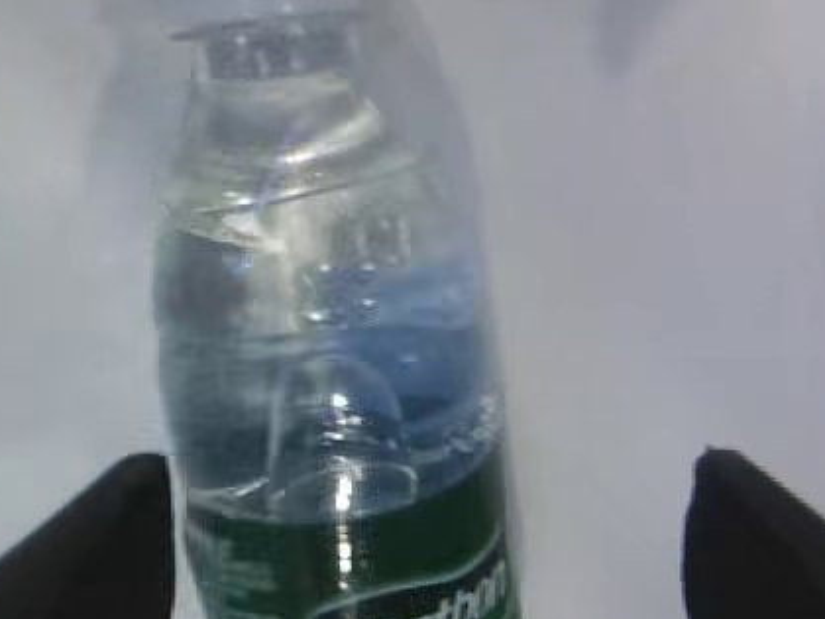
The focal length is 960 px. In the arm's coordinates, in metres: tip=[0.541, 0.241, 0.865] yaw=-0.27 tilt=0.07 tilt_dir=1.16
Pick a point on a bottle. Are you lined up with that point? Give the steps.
Bottle: at (334, 397)
Spot straight below the gripper: (425, 381)
Gap right in the image ≈ -0.015 m
Gap up in the image ≈ -0.001 m
Image right, in the arm's axes = (cos(yaw), sin(yaw)) = (cos(-0.27), sin(-0.27)) = (0.964, -0.267)
Image up, in the arm's axes = (-sin(yaw), cos(yaw)) = (0.267, 0.964)
Move = gap right × image right + gap up × image up = -0.015 × (0.964, -0.267) + (-0.001) × (0.267, 0.964) = (-0.015, 0.003) m
New position = tip + move = (0.541, 0.241) + (-0.015, 0.003) = (0.526, 0.244) m
Distance to move = √((-0.015)² + 0.003²) = 0.015 m
Lined up (within 0.02 m)? 0.015 < 0.02, so yes
